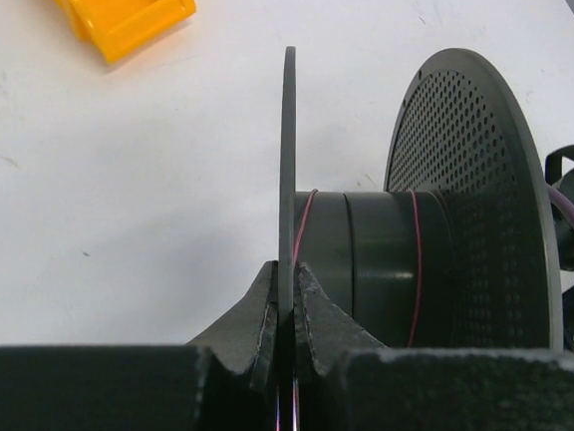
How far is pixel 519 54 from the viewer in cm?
62.8

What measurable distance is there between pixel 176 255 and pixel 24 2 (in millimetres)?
320

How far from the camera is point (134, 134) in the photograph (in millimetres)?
459

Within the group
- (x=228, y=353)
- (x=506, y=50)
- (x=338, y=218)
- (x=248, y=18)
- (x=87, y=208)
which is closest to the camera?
(x=228, y=353)

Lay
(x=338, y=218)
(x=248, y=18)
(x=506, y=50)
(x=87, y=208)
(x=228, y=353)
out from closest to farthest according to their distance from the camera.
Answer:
(x=228, y=353)
(x=338, y=218)
(x=87, y=208)
(x=248, y=18)
(x=506, y=50)

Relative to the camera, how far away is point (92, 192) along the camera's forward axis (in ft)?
1.421

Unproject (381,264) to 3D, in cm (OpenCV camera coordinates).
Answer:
(3.5, 1.9, 16.2)

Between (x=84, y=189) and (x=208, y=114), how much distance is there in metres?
0.153

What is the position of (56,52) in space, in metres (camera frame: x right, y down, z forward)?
(-0.244, -0.173, 0.460)

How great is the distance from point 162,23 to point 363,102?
248mm

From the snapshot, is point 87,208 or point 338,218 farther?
point 87,208

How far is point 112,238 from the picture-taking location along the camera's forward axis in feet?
1.401

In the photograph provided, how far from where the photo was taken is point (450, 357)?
34mm

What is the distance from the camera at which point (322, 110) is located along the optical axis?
0.522 m

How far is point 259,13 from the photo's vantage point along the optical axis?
0.535 m

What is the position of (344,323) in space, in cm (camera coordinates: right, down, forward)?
(1.2, 2.3, 9.1)

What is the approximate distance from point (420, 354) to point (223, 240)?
0.427 meters

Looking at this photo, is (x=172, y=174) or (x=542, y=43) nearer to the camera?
(x=172, y=174)

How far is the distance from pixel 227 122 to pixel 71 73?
17.0 centimetres

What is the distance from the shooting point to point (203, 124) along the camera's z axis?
1.577 ft

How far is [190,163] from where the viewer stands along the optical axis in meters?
0.466

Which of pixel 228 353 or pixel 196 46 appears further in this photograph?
pixel 196 46

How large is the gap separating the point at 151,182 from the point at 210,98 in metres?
0.118
